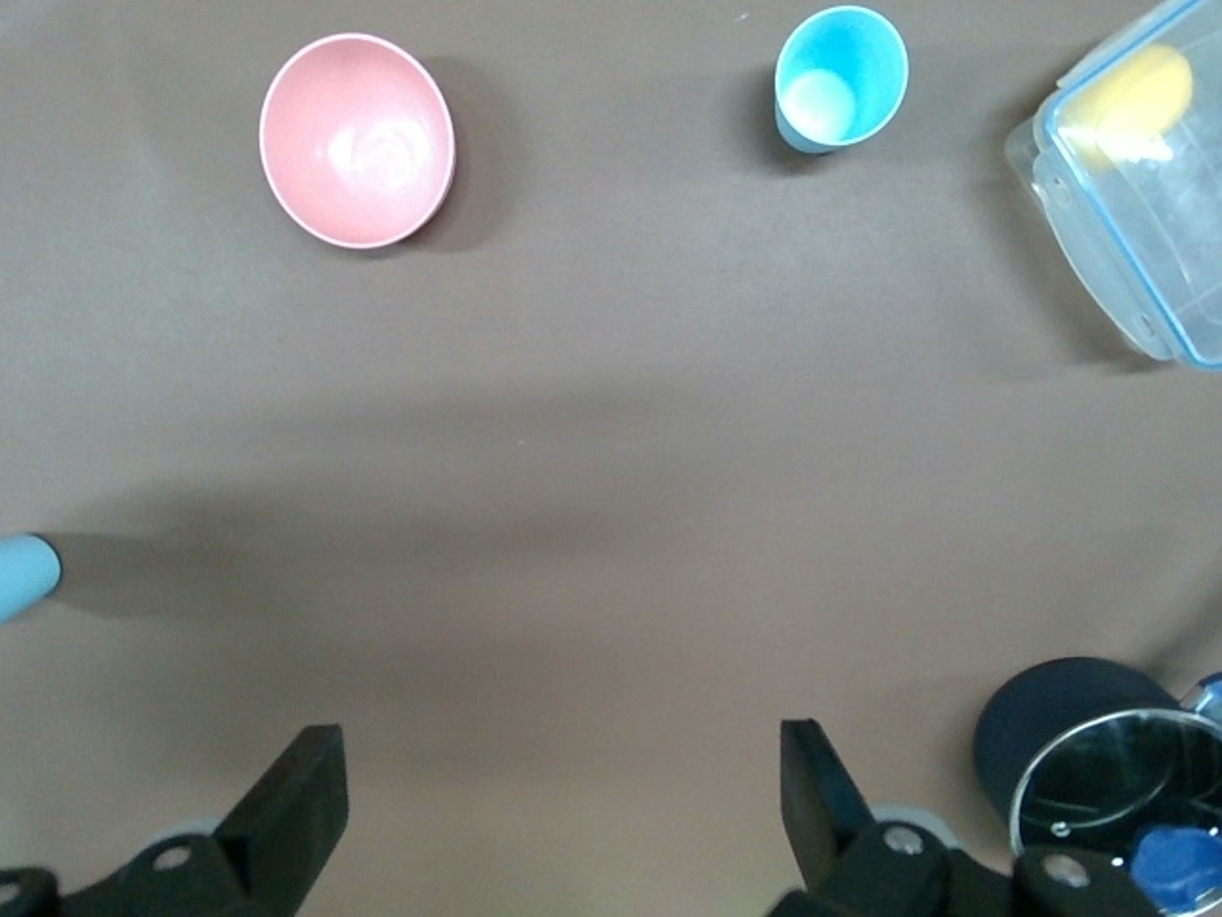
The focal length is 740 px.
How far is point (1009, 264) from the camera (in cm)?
51.8
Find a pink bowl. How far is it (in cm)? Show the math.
Position in the image: (354, 125)
Edge pixels: (260, 141), (453, 141)
Apparent size = 453 − 260 = 193 px
True size ≈ 13.2 cm
Depth = focal length × true size ÷ apparent size = 740 × 13.2 ÷ 193 = 50.6 cm
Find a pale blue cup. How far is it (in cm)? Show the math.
Position in the image: (31, 572)
Edge pixels: (30, 535), (30, 604)
Apparent size = 604 − 535 = 69 px
True size ≈ 5.7 cm
Depth = focal length × true size ÷ apparent size = 740 × 5.7 ÷ 69 = 61.1 cm
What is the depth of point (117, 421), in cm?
60.3
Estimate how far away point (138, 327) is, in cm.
58.5
